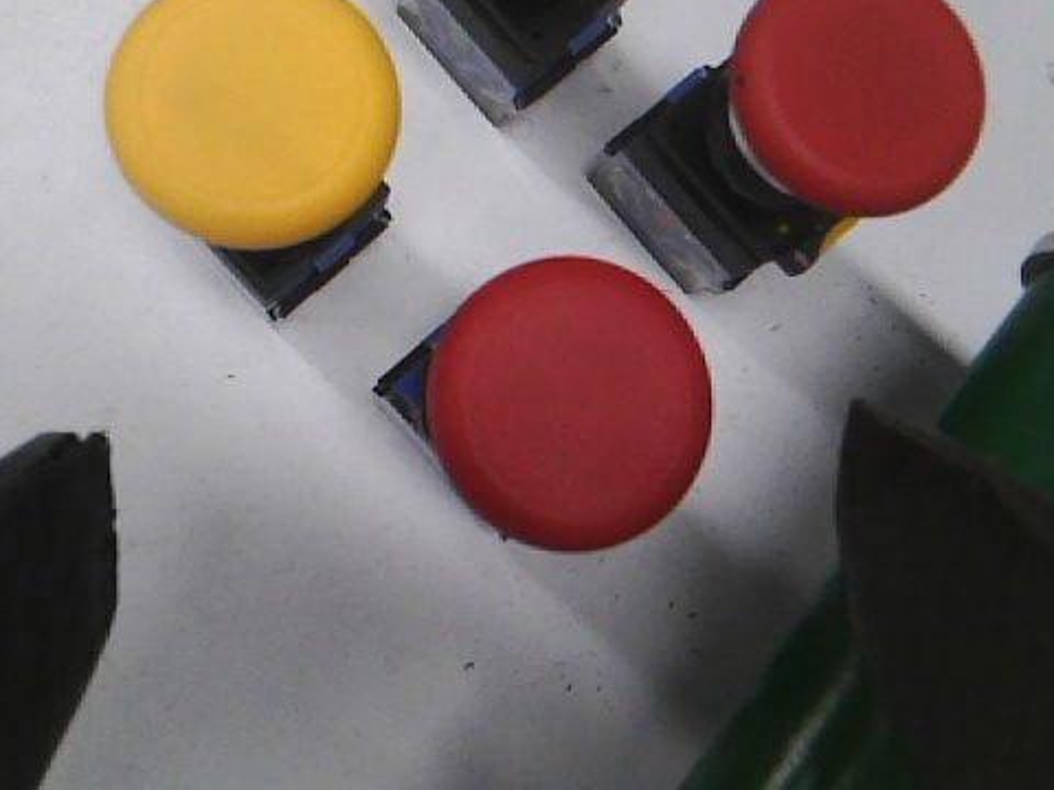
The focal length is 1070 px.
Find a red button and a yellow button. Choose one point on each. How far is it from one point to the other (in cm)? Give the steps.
Red button: at (569, 402), depth ≈ 14.0 cm
Yellow button: at (251, 80), depth ≈ 14.1 cm
Offset across the image ≈ 5.9 cm
Depth offset = 14.1 − 14.0 = 0.1 cm
Total distance = √(offset across the image² + depth offset²) = √(5.9² + 0.1²) = 5.9 cm
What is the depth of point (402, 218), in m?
0.218
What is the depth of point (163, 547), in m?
0.199
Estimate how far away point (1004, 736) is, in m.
0.078
